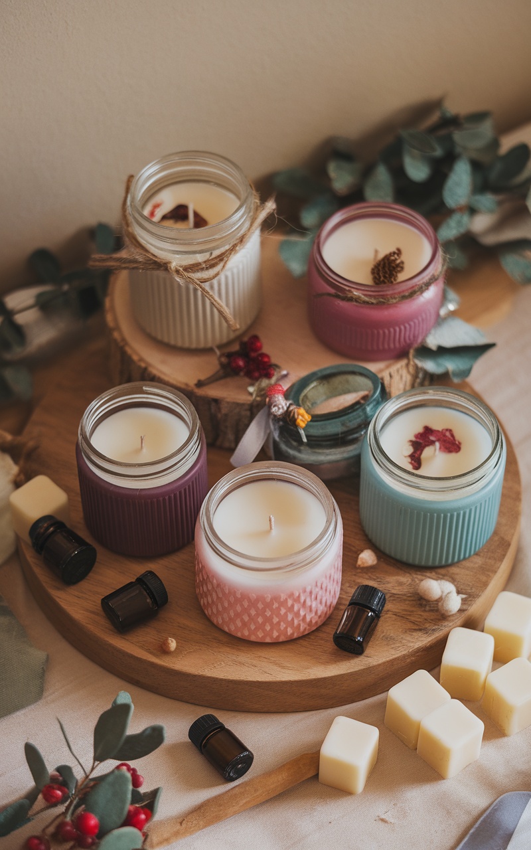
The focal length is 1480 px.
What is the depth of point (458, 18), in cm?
102.7
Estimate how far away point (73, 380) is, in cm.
99.3
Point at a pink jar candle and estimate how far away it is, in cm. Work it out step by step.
Position in the image: (269, 552)
Edge pixels: (263, 641), (273, 461)
Size in the image = √((273 - 263)² + (641 - 461)²) = 180 px
True size ≈ 10.1 cm
Distance = focal length × true size / size in the image = 1480 × 10.1 / 180 = 83.0 cm
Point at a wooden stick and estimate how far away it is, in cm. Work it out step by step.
Position in the image: (234, 801)
Edge pixels: (146, 843), (318, 760)
Size in the image = √((318 - 146)² + (843 - 760)²) = 191 px
True size ≈ 10.3 cm
Distance = focal length × true size / size in the image = 1480 × 10.3 / 191 = 79.8 cm
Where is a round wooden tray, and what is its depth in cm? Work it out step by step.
Position in the image: (227, 655)
Edge pixels: (20, 546), (479, 624)
Size in the image = √((479 - 20)² + (624 - 546)²) = 466 px
True size ≈ 26.8 cm
Distance = focal length × true size / size in the image = 1480 × 26.8 / 466 = 85.1 cm
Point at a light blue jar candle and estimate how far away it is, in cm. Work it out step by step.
Position in the image: (437, 480)
Edge pixels: (419, 565), (445, 387)
Size in the image = √((445 - 419)² + (565 - 387)²) = 180 px
True size ≈ 10.5 cm
Distance = focal length × true size / size in the image = 1480 × 10.5 / 180 = 86.3 cm
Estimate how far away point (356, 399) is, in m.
0.894
